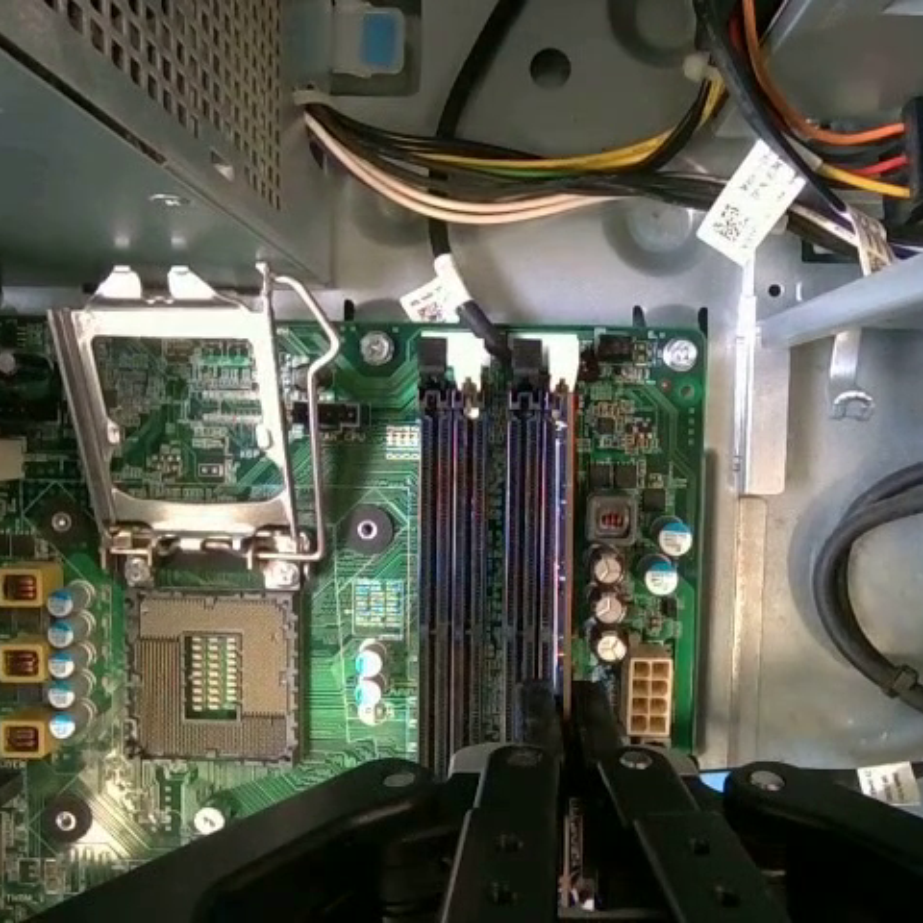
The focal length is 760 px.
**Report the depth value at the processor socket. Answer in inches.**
7.3 inches

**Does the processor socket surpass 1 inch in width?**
yep

